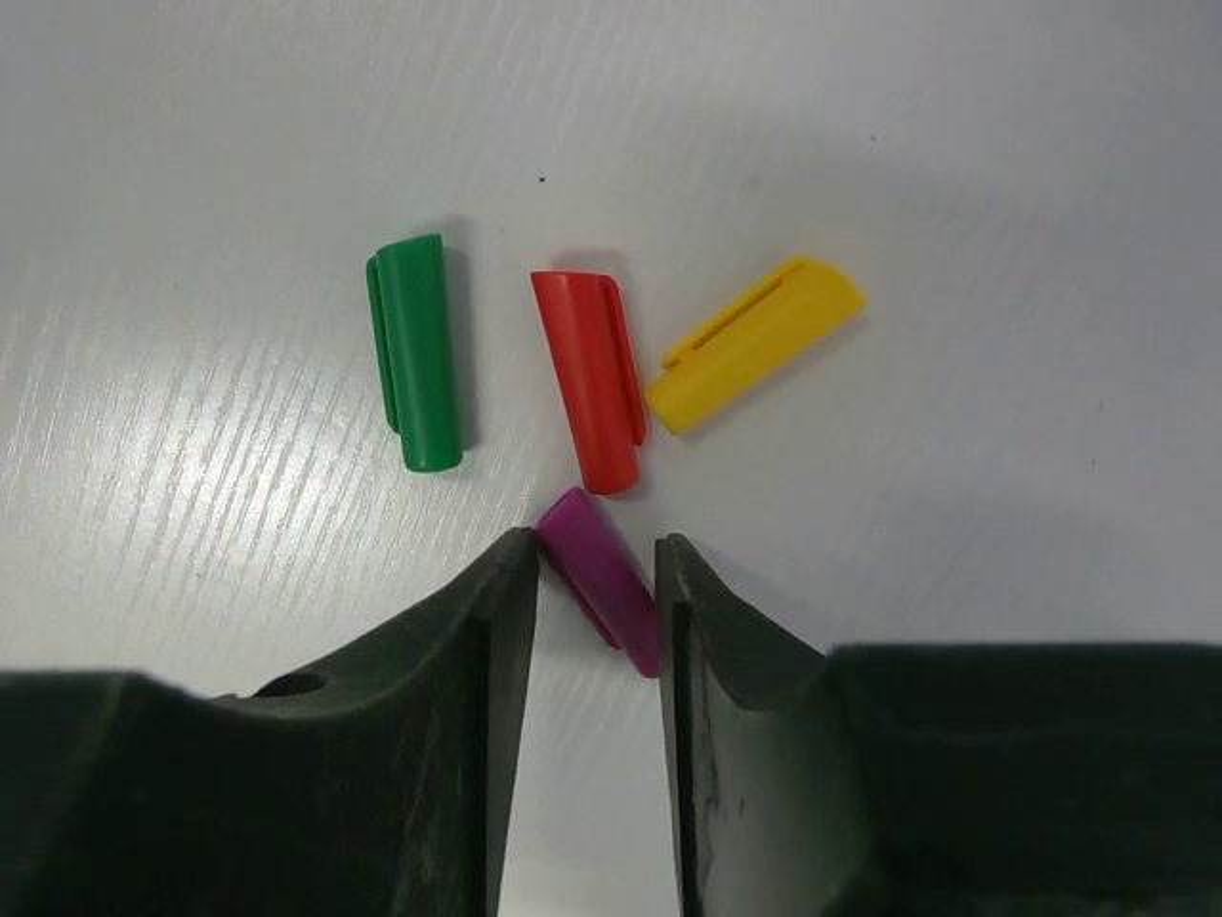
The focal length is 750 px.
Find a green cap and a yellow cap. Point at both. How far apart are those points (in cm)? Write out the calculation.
Green cap: pixel (405, 276), depth ≈ 12.6 cm
Yellow cap: pixel (804, 300), depth ≈ 13.0 cm
Gap across the image ≈ 6.8 cm
Depth gap = 13.0 - 12.6 = 0.4 cm
Total distance = sqrt(gap across the image^2 + depth gap^2) = sqrt(6.8^2 + 0.4^2) = 6.8 cm
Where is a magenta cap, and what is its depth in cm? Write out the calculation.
Position in the image: (587, 554)
Edges: (581, 605), (634, 568)
Apparent span = sqrt((634 - 581)^2 + (605 - 568)^2) = 65 px
Physical span ≈ 1.3 cm
Distance from the camera = focal length * physical span / apparent span = 750 * 1.3 / 65 = 15.0 cm
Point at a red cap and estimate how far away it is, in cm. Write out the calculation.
Position in the image: (579, 304)
Edges: (572, 272), (626, 487)
Apparent span = sqrt((626 - 572)^2 + (487 - 272)^2) = 222 px
Physical span ≈ 4.0 cm
Distance from the camera = focal length * physical span / apparent span = 750 * 4.0 / 222 = 13.5 cm
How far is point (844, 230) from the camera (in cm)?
13.5
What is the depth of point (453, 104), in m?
0.127
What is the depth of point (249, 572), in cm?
14.9
